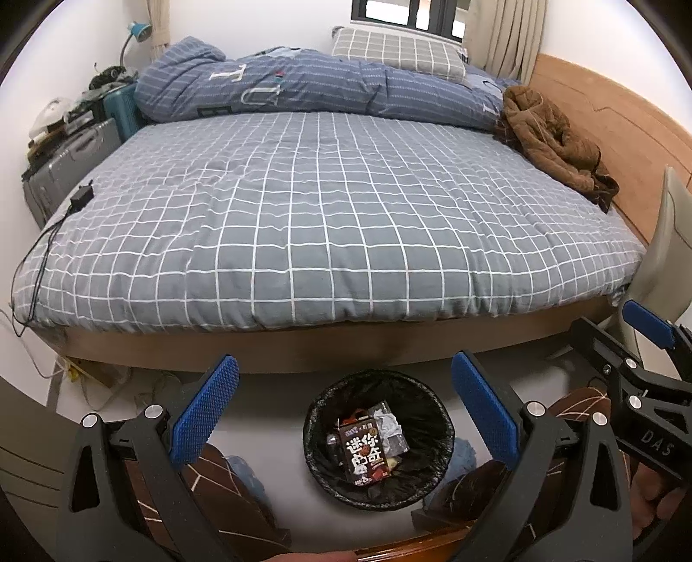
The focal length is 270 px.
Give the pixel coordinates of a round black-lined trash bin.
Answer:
(437, 415)

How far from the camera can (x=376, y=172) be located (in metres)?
0.376

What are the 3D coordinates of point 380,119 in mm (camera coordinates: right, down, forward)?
(105, -460, 639)

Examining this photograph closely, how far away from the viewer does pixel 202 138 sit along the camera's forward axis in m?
0.500

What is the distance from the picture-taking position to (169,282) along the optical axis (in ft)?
0.725

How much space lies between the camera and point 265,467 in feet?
1.384

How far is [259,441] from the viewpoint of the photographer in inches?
18.05

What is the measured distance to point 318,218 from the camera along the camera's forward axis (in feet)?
0.893

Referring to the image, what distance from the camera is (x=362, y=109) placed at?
63.3 cm

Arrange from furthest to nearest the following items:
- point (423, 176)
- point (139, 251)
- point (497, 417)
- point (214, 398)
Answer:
point (423, 176), point (139, 251), point (214, 398), point (497, 417)

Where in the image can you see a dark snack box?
(363,452)

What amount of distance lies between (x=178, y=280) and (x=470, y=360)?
0.814 ft

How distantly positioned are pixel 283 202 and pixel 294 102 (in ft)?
1.708

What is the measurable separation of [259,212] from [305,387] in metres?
0.398

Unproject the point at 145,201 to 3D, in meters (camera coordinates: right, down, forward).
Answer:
(-0.323, -0.135, 0.330)

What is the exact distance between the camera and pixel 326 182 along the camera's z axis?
1.107 ft

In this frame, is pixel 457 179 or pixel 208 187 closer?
pixel 208 187

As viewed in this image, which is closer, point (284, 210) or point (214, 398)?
point (214, 398)

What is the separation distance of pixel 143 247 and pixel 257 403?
39.5cm
